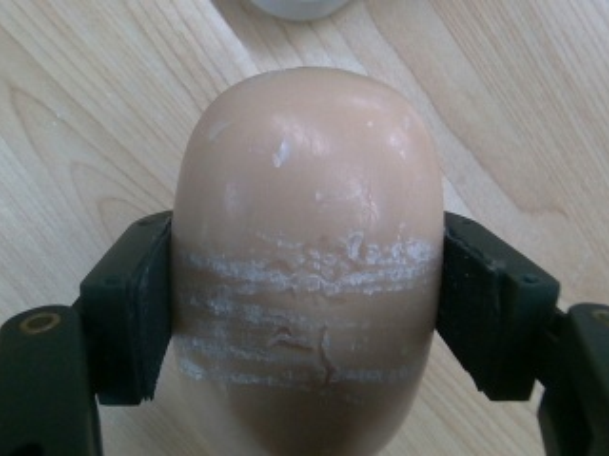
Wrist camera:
**Measure how far the surface at [282, 76] and the surface at [373, 299] are from each other.
(A) 0.044 m
(B) 0.073 m**
A

**i need the depth for the surface at [373, 299]
(A) 0.034 m
(B) 0.151 m
(C) 0.016 m
(D) 0.072 m**
D

**For this image, determine the depth of the surface at [339, 194].
(A) 0.038 m
(B) 0.069 m**
B

**How far is it from the surface at [573, 293] over to the surface at [339, 194]?
(A) 0.139 m
(B) 0.083 m**
A

